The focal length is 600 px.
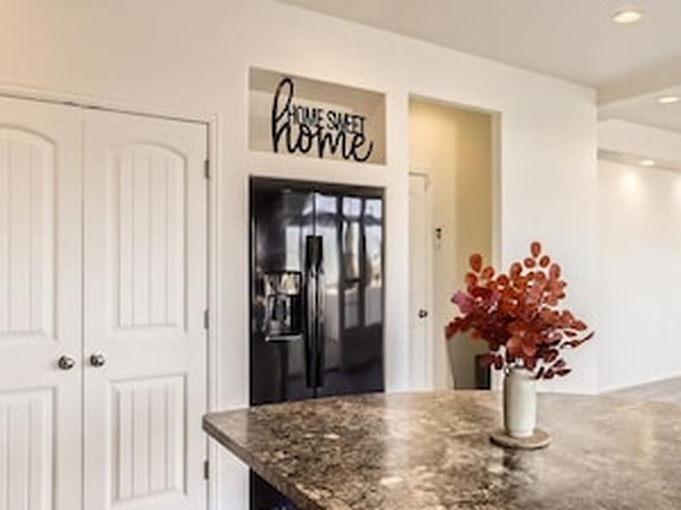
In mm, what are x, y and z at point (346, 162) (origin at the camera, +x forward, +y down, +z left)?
(3547, -537, -61)

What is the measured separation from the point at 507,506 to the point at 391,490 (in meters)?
0.24

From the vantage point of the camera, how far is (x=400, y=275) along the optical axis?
3.65m

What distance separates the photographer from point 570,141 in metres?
4.47

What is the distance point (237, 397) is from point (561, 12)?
2.71m

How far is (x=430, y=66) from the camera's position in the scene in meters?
3.81

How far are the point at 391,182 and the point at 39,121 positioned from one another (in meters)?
1.80

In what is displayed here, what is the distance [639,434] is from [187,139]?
241cm

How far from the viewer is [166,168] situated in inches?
120

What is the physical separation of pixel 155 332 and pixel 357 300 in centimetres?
109

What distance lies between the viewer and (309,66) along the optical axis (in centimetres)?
341

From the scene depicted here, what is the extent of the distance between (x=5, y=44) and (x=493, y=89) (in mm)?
2789

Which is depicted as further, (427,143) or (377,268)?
(427,143)

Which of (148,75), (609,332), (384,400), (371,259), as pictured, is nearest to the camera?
(384,400)

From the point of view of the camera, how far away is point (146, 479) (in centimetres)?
296

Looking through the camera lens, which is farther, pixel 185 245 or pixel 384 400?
pixel 185 245

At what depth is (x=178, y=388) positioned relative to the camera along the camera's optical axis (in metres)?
3.03

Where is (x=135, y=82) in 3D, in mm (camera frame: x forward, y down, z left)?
(2973, -795, 919)

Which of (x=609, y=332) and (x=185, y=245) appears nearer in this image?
(x=185, y=245)

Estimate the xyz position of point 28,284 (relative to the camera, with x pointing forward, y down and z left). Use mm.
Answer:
(2765, 130, 1294)

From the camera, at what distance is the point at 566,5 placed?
3.17m

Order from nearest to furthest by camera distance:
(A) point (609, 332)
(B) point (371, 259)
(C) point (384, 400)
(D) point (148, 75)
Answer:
(C) point (384, 400) → (D) point (148, 75) → (B) point (371, 259) → (A) point (609, 332)

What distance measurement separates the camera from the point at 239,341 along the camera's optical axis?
3153 millimetres
